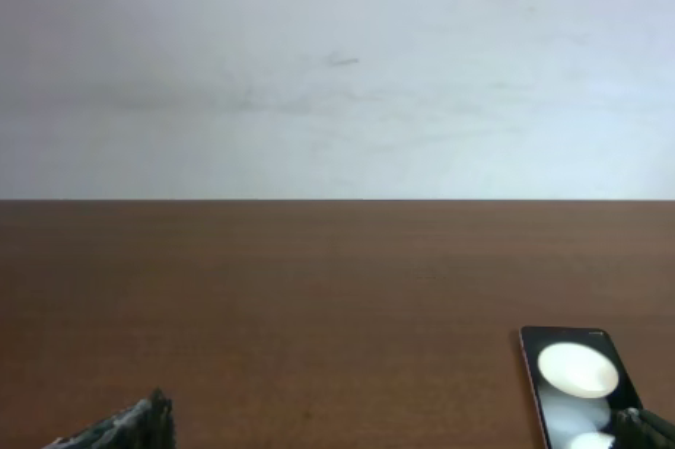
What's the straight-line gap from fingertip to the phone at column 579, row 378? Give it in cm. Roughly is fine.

Looks like 28 cm.

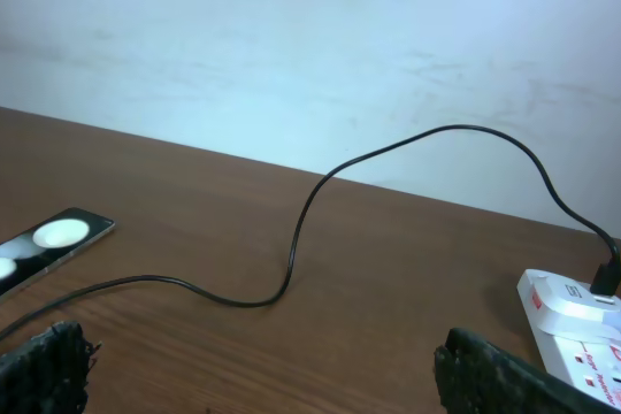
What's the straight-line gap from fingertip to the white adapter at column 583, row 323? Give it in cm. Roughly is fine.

Looks like 33 cm.

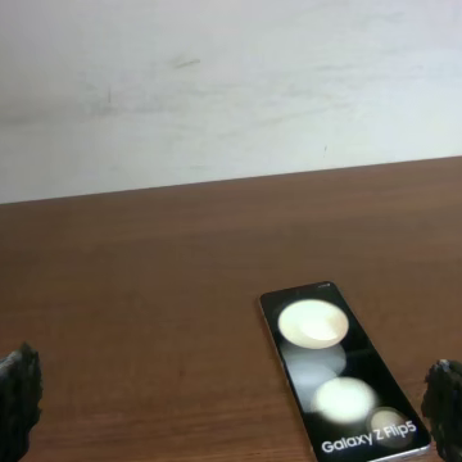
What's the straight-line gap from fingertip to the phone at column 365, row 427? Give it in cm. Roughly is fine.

Looks like 20 cm.

